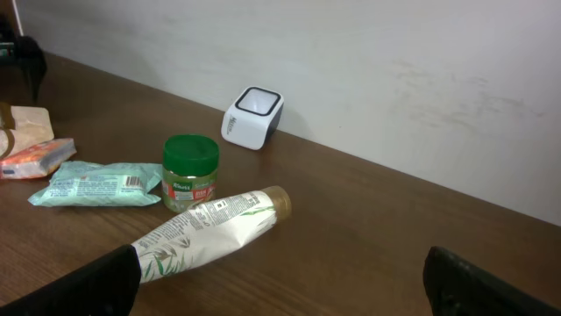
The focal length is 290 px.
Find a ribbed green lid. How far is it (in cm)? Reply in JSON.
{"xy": [189, 149], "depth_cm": 33.6}
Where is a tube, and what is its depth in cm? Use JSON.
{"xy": [223, 223], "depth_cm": 30.5}
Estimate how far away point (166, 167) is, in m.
0.33
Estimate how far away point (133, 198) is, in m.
0.33
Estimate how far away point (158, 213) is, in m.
0.35
